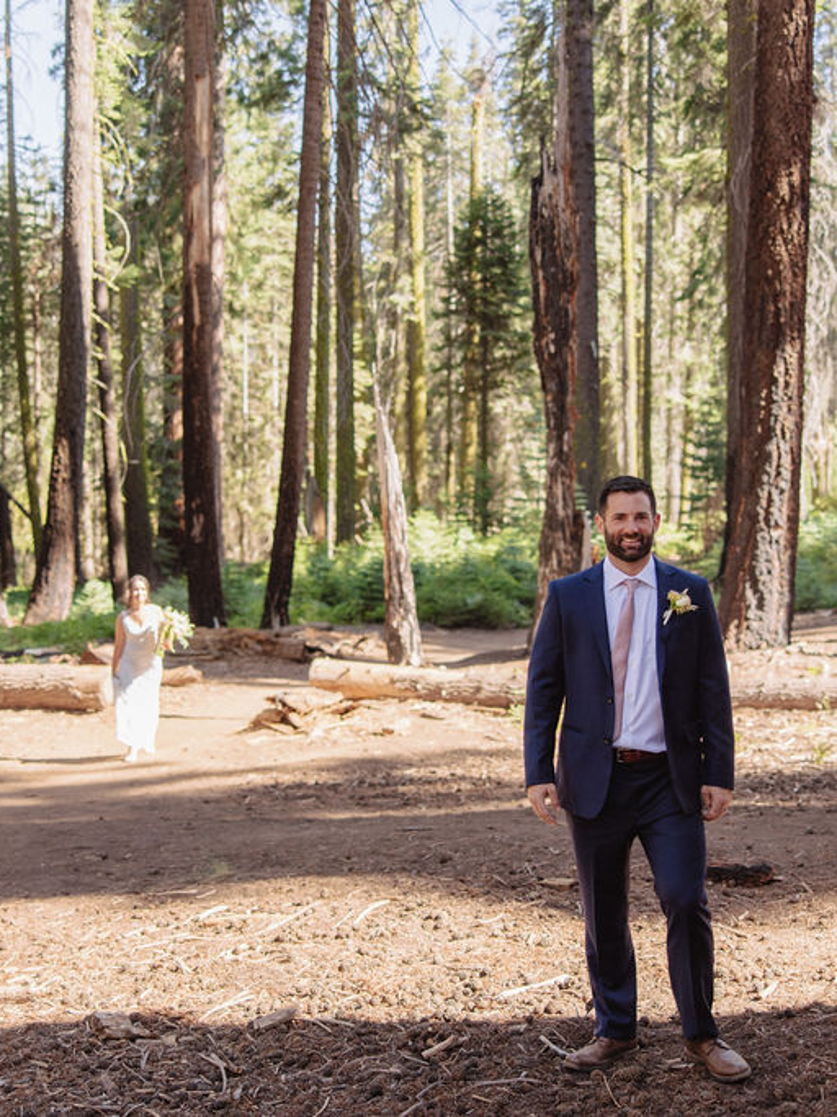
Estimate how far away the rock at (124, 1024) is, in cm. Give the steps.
Opposite edges: (93, 1031), (151, 1031)
True size ≈ 24.2 cm
Size in pixels = 151 - 93 = 58 px
Focal length ≈ 1180 px
Distance from the camera = focal length × true size / size in pixels = 1180 × 24.2 / 58 = 492.3 cm
